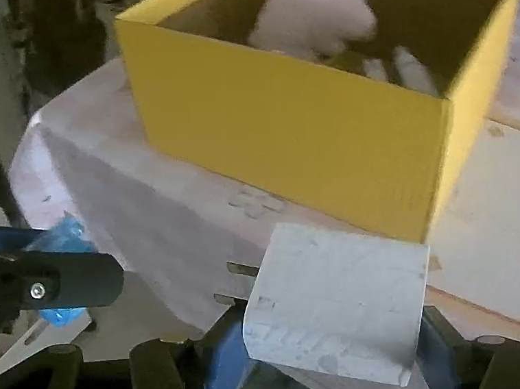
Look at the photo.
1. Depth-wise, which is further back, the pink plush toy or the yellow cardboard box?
The pink plush toy
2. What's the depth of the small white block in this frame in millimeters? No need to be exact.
132 millimeters
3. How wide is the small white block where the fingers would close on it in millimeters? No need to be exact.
45 millimeters
